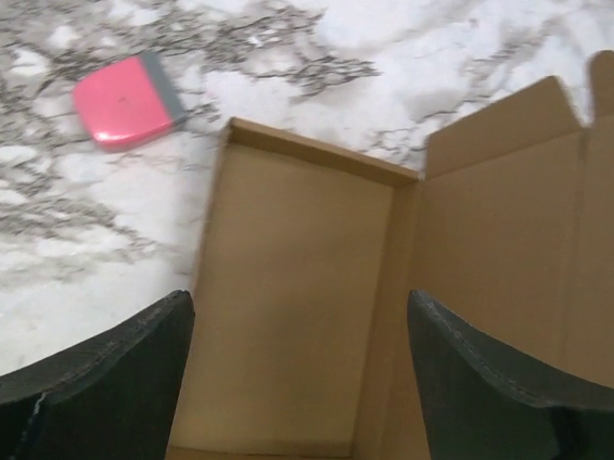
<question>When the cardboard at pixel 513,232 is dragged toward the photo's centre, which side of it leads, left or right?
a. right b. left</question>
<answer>b</answer>
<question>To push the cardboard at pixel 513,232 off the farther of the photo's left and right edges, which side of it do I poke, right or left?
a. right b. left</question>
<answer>a</answer>
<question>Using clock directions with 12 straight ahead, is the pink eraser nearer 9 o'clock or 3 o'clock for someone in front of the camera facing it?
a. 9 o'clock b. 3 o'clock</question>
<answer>b</answer>
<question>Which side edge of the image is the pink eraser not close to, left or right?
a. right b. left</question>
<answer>a</answer>
